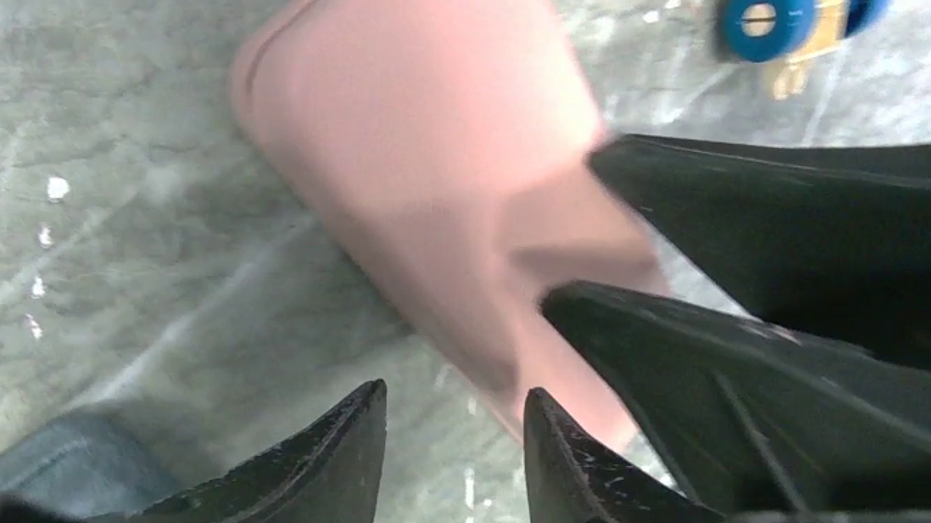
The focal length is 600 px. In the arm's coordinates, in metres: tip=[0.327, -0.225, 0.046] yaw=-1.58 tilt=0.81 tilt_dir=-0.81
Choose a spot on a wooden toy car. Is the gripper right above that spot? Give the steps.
Wooden toy car: pixel (786, 21)
Where the gripper would land: (384, 349)
Offset right in the picture ≈ 0.129 m
Offset up in the picture ≈ 0.093 m
Picture right, in the arm's axes = (cos(yaw), sin(yaw)) = (cos(-1.58), sin(-1.58)) = (-0.009, -1.000)
Picture up, in the arm's axes = (-sin(yaw), cos(yaw)) = (1.000, -0.009)
Move = offset right · picture right + offset up · picture up = 0.129 · (-0.009, -1.000) + 0.093 · (1.000, -0.009) = (0.092, -0.130) m
New position = tip + move = (0.327, -0.225) + (0.092, -0.130) = (0.419, -0.355) m
Distance to move = √(0.092² + (-0.130)²) = 0.159 m
Lined up (within 0.02 m)? 0.159 ≥ 0.02, so no
